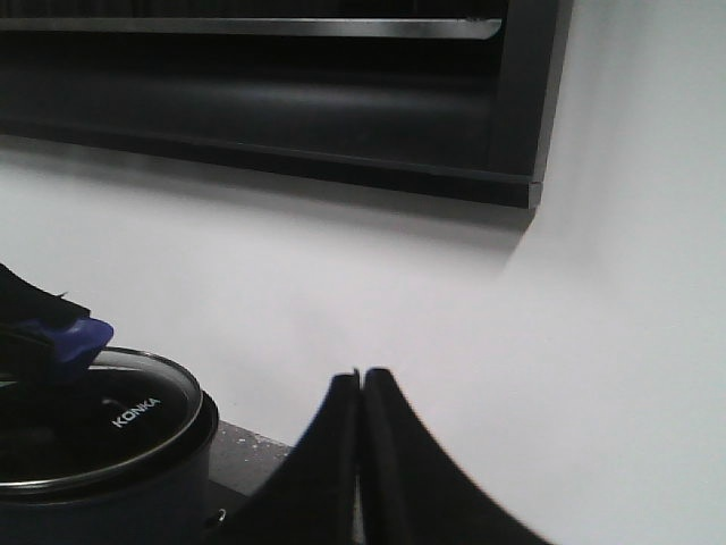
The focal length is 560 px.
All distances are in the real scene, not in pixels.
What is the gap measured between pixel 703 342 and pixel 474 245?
19.2 cm

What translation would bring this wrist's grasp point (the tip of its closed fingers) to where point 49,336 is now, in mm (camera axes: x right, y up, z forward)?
(-189, -14, 221)

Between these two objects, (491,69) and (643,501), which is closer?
(491,69)

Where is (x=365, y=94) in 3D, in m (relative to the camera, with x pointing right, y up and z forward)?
(0.006, 0.145, 0.492)

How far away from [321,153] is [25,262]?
52.4cm

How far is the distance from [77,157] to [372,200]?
405 mm

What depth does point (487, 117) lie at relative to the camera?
448 mm

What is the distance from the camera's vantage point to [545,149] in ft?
1.430

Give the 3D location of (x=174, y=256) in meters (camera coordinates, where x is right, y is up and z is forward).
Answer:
(-0.217, 0.004, 0.657)

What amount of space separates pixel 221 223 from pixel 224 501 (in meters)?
0.284

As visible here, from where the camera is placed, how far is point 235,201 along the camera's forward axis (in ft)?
1.996

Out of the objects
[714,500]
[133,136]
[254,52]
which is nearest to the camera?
[714,500]

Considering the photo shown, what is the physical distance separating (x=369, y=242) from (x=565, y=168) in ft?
0.625

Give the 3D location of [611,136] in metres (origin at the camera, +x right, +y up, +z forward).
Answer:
(0.198, 0.096, 0.440)

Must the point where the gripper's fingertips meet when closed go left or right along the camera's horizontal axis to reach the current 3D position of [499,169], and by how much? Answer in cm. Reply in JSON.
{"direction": "right", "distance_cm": 10.2}

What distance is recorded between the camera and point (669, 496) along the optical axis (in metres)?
0.465

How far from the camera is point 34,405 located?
14.14 inches

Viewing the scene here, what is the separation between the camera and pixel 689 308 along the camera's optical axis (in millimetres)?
438

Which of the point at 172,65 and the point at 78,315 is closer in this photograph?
the point at 78,315

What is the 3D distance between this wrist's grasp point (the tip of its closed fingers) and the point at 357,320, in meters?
0.450

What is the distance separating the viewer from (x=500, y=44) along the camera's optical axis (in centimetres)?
43.2

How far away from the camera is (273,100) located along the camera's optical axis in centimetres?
53.4

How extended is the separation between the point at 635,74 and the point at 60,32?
1.920 ft

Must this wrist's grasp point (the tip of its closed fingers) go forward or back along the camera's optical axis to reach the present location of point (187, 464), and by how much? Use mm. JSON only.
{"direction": "forward", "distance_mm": 226}

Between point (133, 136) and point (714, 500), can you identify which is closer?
point (714, 500)

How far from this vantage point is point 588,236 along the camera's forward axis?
460 mm

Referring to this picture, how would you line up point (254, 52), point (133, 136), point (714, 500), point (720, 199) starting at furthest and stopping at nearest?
point (133, 136), point (254, 52), point (714, 500), point (720, 199)
